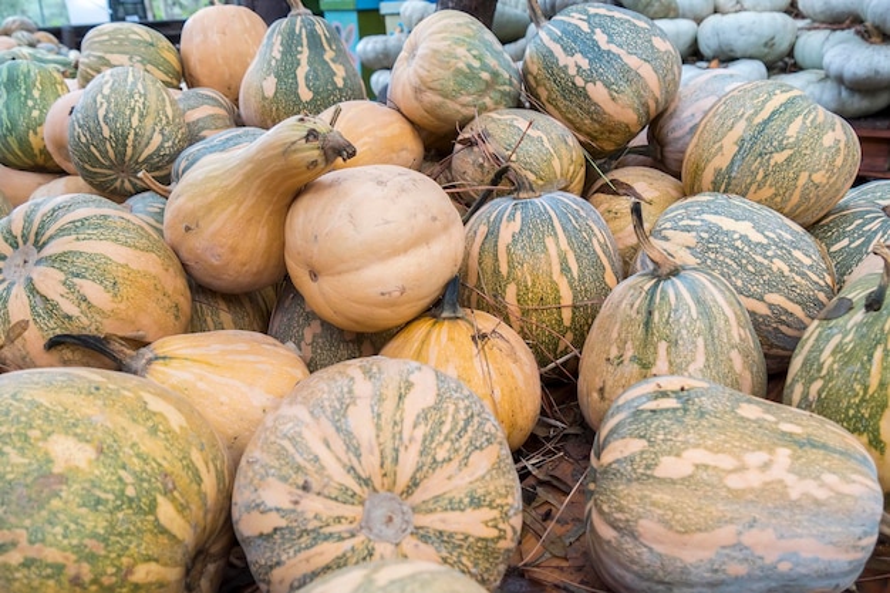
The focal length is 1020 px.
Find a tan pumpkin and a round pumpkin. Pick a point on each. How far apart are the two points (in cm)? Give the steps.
Tan pumpkin: at (212, 373), depth ~ 97.4 cm
Round pumpkin: at (371, 245), depth ~ 98.9 cm
Difference across the image ~ 19.5 cm
Depth difference = 98.9 - 97.4 = 1.5 cm
Straight-line distance = sqrt(difference across the image**2 + depth difference**2) = sqrt(19.5**2 + 1.5**2) = 19.6 cm
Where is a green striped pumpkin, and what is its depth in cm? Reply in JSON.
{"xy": [668, 333], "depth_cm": 100.8}
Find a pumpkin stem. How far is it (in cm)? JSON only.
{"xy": [95, 346], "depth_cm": 96.9}
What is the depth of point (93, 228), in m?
1.049
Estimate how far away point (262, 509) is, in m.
0.812
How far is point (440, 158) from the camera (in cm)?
149.6
